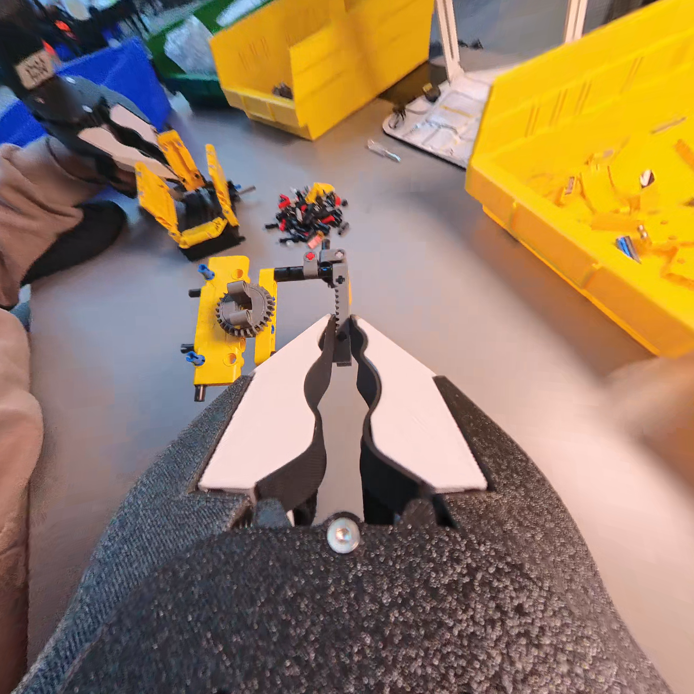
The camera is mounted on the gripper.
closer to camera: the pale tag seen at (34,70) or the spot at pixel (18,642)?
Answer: It's the spot at pixel (18,642).
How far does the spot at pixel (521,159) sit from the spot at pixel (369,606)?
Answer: Somewhere around 337 millimetres.
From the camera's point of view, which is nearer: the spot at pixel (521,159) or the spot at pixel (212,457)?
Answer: the spot at pixel (212,457)
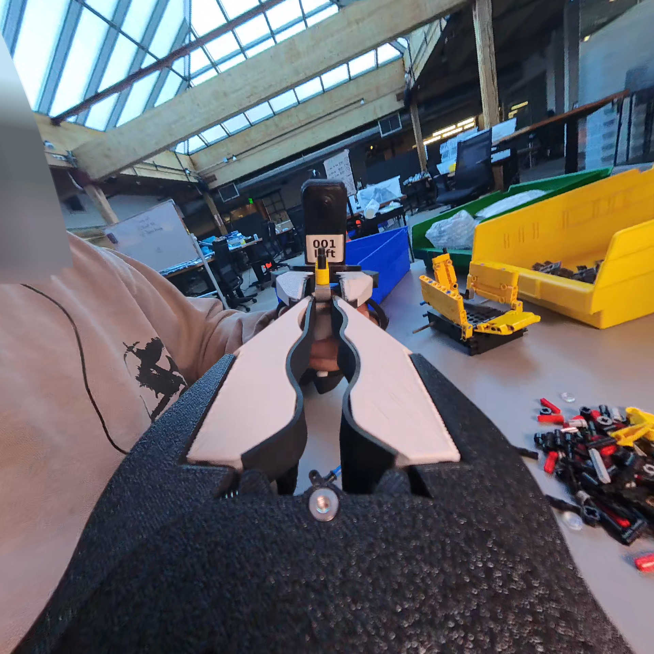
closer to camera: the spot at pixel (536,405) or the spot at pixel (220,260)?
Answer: It's the spot at pixel (536,405).
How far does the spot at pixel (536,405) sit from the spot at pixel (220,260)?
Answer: Somewhere around 3932 millimetres.
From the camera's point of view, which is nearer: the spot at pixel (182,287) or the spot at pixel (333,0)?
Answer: the spot at pixel (182,287)
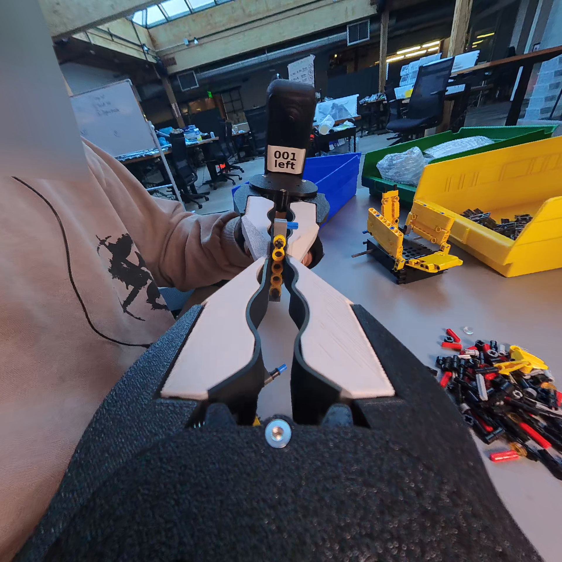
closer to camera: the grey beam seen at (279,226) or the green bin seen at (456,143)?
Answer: It's the grey beam.
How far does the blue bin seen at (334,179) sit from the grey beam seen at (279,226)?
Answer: Somewhere around 421 millimetres.
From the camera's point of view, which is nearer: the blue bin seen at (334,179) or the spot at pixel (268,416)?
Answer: the spot at pixel (268,416)
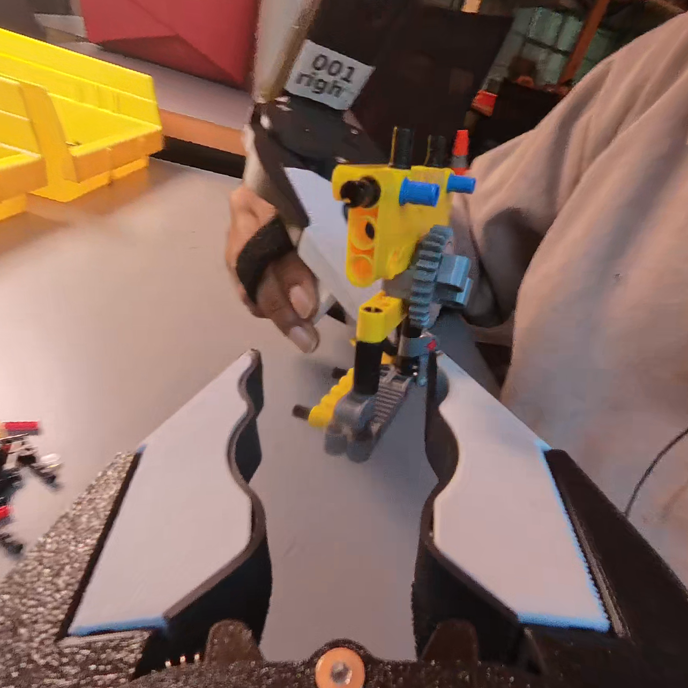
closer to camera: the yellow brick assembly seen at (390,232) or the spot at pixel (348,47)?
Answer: It's the yellow brick assembly seen at (390,232).
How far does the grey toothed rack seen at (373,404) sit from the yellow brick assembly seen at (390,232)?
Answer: Somewhere around 50 millimetres.
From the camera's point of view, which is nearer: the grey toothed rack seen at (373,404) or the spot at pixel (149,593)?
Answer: the spot at pixel (149,593)
